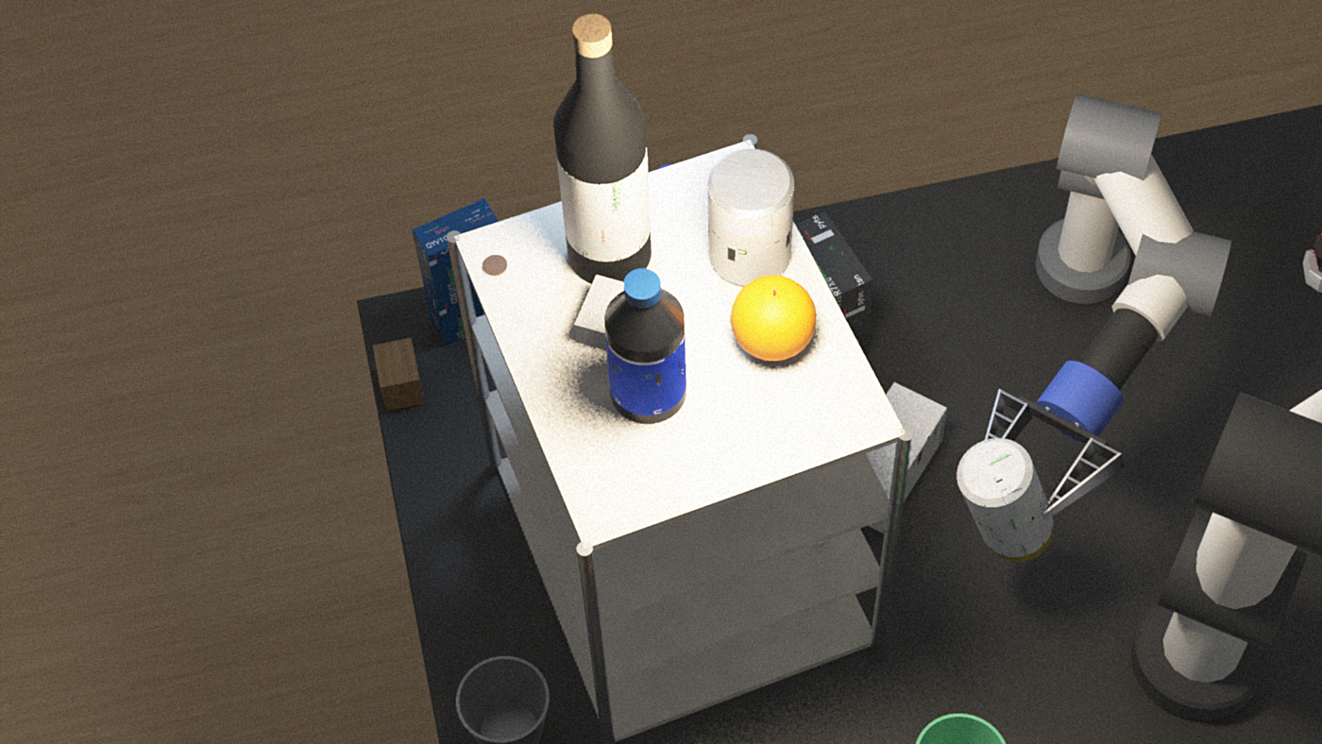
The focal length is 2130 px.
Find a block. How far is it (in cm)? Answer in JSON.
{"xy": [398, 374], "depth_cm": 229.3}
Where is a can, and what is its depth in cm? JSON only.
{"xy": [750, 215], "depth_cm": 180.2}
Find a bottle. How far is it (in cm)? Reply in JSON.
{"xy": [646, 349], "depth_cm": 172.3}
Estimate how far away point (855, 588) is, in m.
2.03
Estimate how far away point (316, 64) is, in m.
3.83
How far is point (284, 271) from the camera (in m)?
3.59
